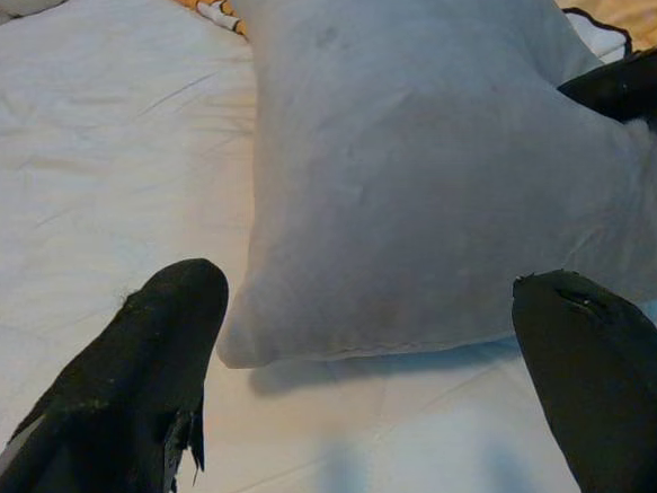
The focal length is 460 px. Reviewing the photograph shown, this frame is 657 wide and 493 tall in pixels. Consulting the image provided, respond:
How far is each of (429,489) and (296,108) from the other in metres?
0.203

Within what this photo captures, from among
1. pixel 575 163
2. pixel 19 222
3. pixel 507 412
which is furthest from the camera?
pixel 19 222

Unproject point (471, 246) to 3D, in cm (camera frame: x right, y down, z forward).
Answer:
(6.1, 0.0, 19.7)

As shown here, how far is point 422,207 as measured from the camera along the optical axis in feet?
0.643

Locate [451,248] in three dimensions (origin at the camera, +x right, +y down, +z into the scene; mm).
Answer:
(52, 1, 197)

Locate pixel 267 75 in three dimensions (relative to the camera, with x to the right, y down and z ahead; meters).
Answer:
(-0.038, -0.105, 0.285)

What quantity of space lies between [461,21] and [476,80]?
0.038 metres

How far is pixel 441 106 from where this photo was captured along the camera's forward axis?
0.202 metres

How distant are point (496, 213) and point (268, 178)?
0.382 ft

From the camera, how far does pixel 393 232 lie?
7.77 inches

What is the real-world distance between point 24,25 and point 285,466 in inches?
35.44

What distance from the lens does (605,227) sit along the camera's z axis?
201 mm

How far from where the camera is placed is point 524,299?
0.318 feet

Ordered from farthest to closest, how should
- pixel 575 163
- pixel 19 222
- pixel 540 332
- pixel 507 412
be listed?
1. pixel 19 222
2. pixel 507 412
3. pixel 575 163
4. pixel 540 332

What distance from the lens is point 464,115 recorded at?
0.199m

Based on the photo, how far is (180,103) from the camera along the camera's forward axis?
20.44 inches

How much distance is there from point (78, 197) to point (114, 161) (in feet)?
0.177

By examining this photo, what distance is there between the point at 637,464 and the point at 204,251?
12.85 inches

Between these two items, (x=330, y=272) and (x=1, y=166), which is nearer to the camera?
(x=330, y=272)

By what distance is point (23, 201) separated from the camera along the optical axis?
449 mm

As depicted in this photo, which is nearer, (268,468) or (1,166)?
(268,468)

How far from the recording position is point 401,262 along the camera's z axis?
199 millimetres

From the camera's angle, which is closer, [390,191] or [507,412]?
[390,191]
